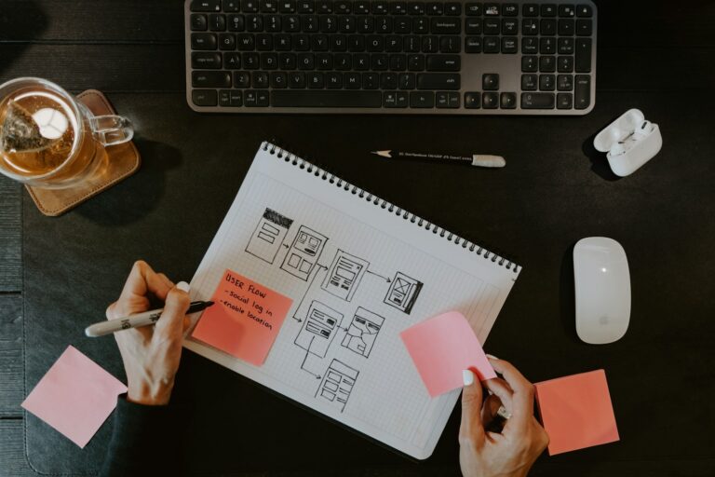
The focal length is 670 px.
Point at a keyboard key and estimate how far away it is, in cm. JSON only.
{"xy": [326, 99], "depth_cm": 68.7}
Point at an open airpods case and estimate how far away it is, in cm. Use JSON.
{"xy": [628, 142], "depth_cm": 69.0}
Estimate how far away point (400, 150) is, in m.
0.706
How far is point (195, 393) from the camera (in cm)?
69.6
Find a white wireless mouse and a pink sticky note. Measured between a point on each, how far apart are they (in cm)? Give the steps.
White wireless mouse: pixel (601, 290), depth ~ 69.1 cm
Pink sticky note: pixel (74, 396), depth ~ 68.8 cm
Difference in the image plane ~ 55.4 cm
Depth difference = 69.1 - 68.8 = 0.3 cm
Straight-line distance = sqrt(difference in the image plane**2 + depth difference**2) = sqrt(55.4**2 + 0.3**2) = 55.4 cm
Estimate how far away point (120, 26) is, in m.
0.692
